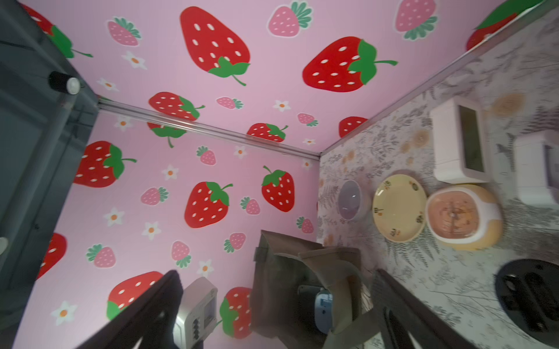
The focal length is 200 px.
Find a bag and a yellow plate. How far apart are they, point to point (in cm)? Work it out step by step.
Bag: at (278, 311), depth ≈ 57.9 cm
Yellow plate: at (400, 198), depth ≈ 48.3 cm
Offset in the image plane ≈ 44.4 cm
Depth offset = 57.9 - 48.3 = 9.6 cm
Straight-line distance = √(offset in the image plane² + depth offset²) = √(44.4² + 9.6²) = 45.4 cm
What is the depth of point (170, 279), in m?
0.088
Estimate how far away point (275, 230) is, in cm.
87.7
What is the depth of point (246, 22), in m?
0.422
